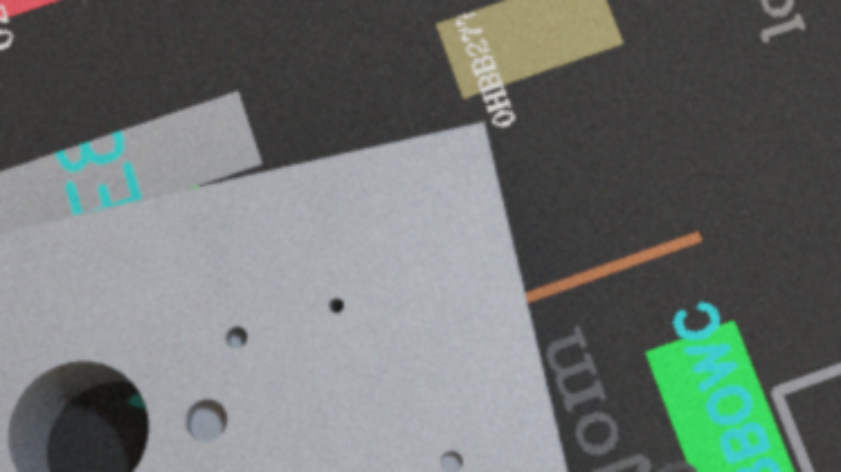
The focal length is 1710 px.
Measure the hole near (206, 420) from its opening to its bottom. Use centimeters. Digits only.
0.8
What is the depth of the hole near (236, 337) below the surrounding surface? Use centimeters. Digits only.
0.7
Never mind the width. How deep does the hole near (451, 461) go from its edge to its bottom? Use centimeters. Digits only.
0.4
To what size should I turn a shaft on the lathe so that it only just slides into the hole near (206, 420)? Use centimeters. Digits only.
1.1
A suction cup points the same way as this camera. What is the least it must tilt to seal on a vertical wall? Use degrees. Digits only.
75
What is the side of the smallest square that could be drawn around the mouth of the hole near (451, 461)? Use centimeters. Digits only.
0.6
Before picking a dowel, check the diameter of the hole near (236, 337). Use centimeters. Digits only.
0.6
